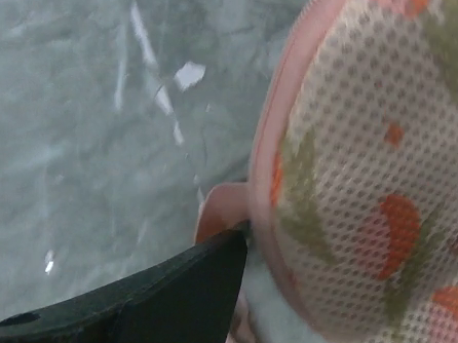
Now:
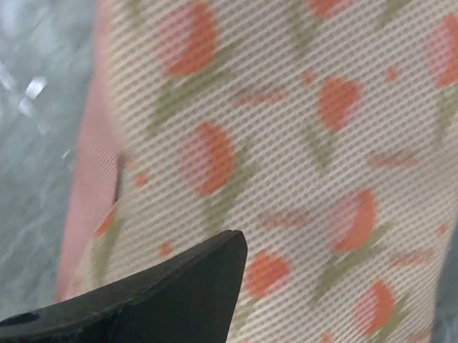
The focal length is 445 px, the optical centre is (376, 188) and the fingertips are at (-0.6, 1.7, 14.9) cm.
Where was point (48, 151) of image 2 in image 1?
[177, 170]
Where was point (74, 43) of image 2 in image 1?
[268, 29]
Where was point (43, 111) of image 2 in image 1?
[191, 111]
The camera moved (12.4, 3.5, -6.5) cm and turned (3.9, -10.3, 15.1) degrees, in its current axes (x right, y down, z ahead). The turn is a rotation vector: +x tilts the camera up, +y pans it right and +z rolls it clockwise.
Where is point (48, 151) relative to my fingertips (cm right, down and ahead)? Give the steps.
In image 1: (177, 170)
Lens distortion: small
With the camera's turn undone = (177, 170) rotated by (-3.9, 10.3, -15.1) degrees = (271, 240)
Parallax in x = 271 - 48 = 223 px
Pixels from centre = 271 - 376 = -105 px
Depth = (focal length * move right - pixels from centre * move ahead) / parallax = (445 * 12.4 - (-105) * (-6.5)) / 223 = (5518 - 682.5) / 223 = 4835.5 / 223 = 21.7 cm
Right of the camera ~ -16.2 cm
Down from the camera ~ -1.8 cm
Offset = (right, down, depth) - fingertips = (-16.2, -1.8, 21.7) - (-0.6, 1.7, 14.9) = (-15.6, -3.5, 6.8) cm
If I closed now, would that point be between the fingertips? no
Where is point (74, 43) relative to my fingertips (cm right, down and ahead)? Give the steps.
In image 1: (268, 29)
Lens distortion: small
With the camera's turn undone = (268, 29) rotated by (-3.9, 10.3, -15.1) degrees = (319, 88)
Parallax in x = 319 - 74 = 245 px
Pixels from centre = 319 - 376 = -57 px
Depth = (focal length * move right - pixels from centre * move ahead) / parallax = (445 * 12.4 - (-57) * (-6.5)) / 245 = (5518 - 370.5) / 245 = 5147.5 / 245 = 21.0 cm
Right of the camera ~ -14.5 cm
Down from the camera ~ -7.0 cm
Offset = (right, down, depth) - fingertips = (-14.5, -7.0, 21.0) - (-0.6, 1.7, 14.9) = (-13.9, -8.7, 6.1) cm
If I closed now, would that point be between the fingertips? no
